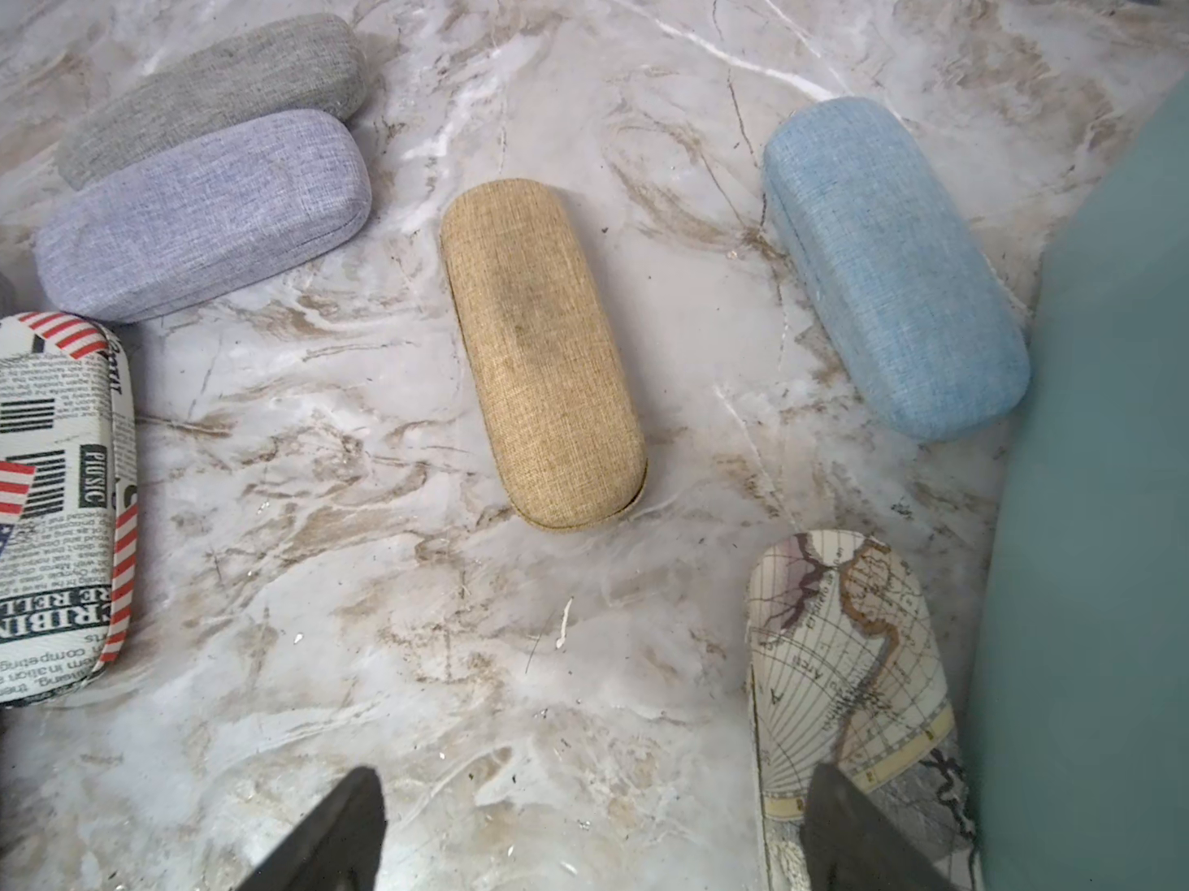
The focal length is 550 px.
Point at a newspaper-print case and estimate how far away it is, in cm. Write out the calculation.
Pixel: (33, 525)
Endpoints: (20, 704), (47, 313)
Span in pixels = √((47 - 20)² + (704 - 313)²) = 392 px
Actual span ≈ 15.9 cm
Distance = focal length · actual span / span in pixels = 550 · 15.9 / 392 = 22.3 cm
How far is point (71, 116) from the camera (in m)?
0.327
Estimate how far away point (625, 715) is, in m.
0.208
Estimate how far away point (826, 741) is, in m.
0.167
